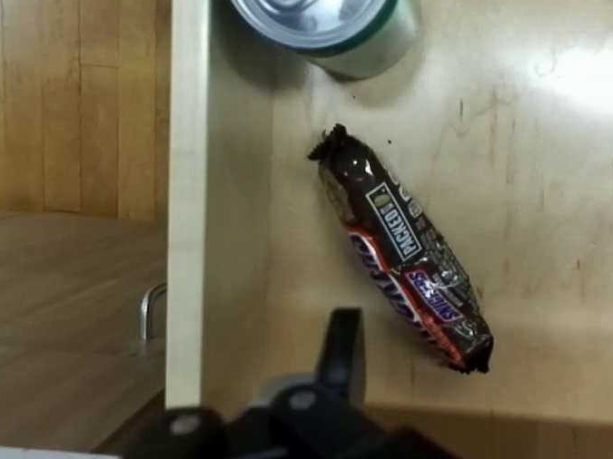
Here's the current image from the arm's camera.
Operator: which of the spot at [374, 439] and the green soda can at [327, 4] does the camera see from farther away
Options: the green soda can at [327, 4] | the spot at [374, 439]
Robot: the green soda can at [327, 4]
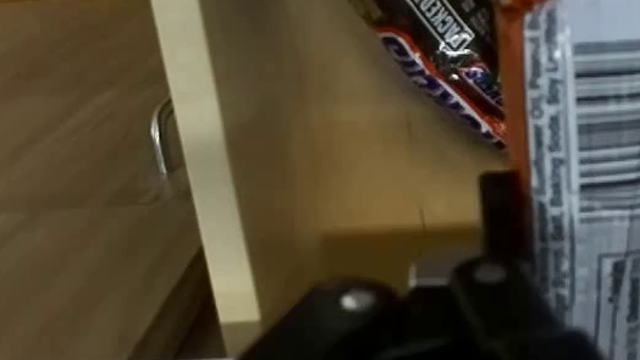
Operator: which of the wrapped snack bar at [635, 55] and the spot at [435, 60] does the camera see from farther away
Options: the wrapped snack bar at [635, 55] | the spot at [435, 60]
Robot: the spot at [435, 60]
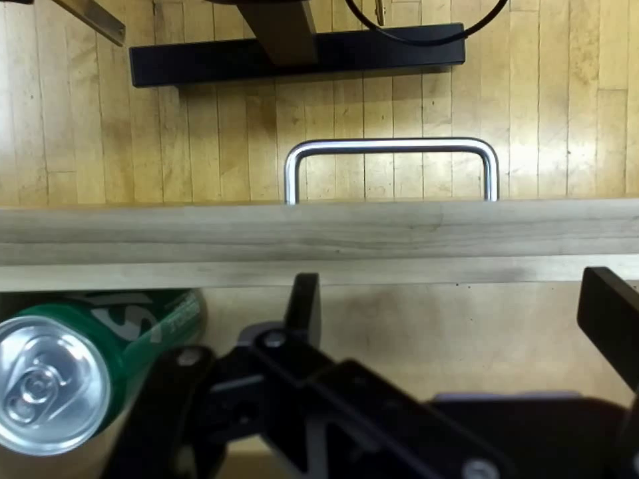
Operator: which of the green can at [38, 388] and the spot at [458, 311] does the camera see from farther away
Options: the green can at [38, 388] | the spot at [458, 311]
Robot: the spot at [458, 311]
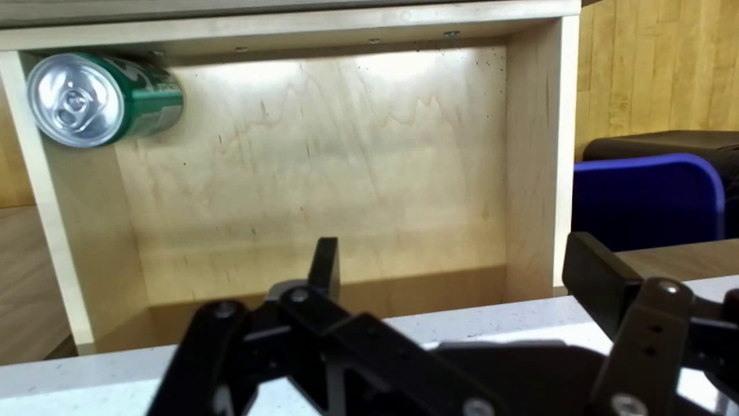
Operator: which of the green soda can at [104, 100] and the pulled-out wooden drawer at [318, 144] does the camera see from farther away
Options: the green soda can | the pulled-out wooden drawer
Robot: the pulled-out wooden drawer
